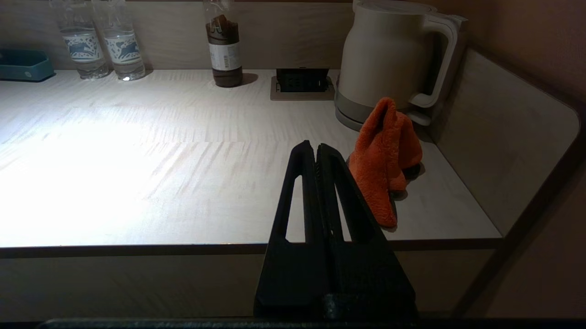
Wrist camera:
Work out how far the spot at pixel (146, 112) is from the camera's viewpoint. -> Relative to the camera, the spot at pixel (146, 112) sits at a depth of 21.8 inches.
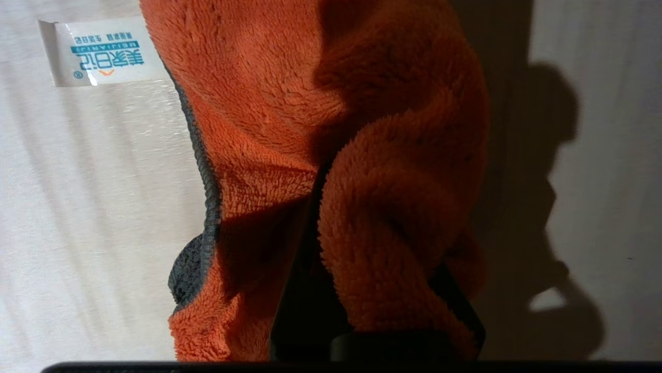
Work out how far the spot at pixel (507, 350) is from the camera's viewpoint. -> Relative to the camera, the spot at pixel (507, 350) sits at a depth of 7.1 inches.
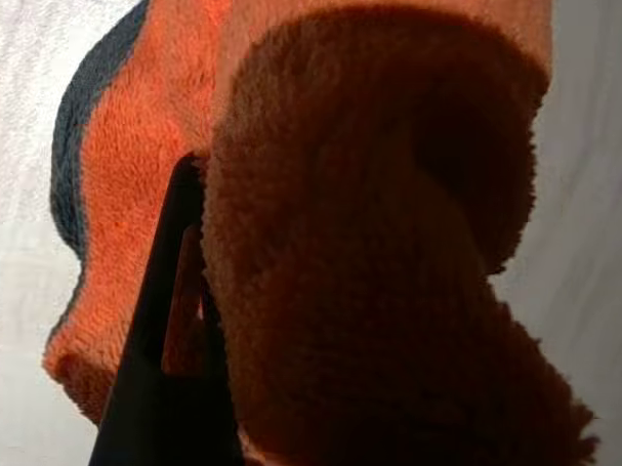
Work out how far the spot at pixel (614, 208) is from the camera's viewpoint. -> Relative to the camera, the spot at pixel (614, 208) sits at a depth of 11.3 inches.
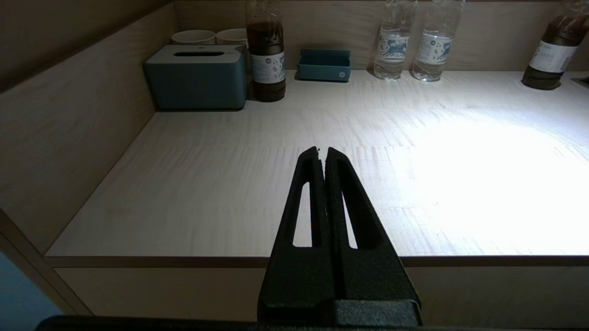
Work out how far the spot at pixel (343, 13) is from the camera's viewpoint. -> Relative to the camera, the spot at pixel (343, 13) sits at a depth of 25.4 inches.
